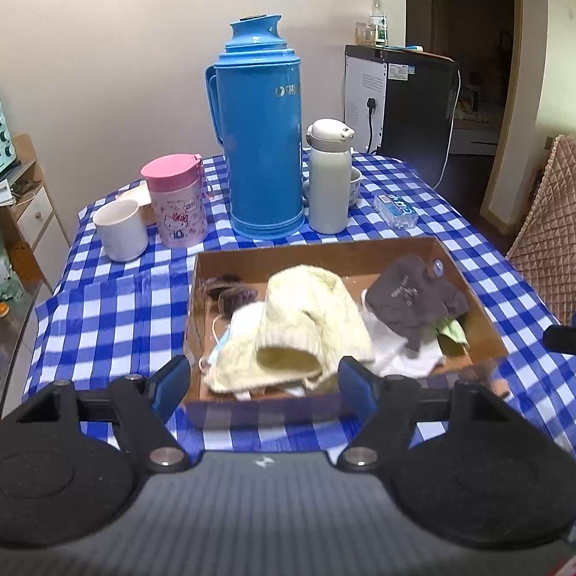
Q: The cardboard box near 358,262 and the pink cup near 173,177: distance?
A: About 29.2 centimetres apart.
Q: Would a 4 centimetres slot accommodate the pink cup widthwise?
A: No.
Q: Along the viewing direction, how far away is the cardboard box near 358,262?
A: Looks like 44.6 centimetres.
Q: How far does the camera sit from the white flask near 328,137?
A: It's roughly 43.8 centimetres from the lens.
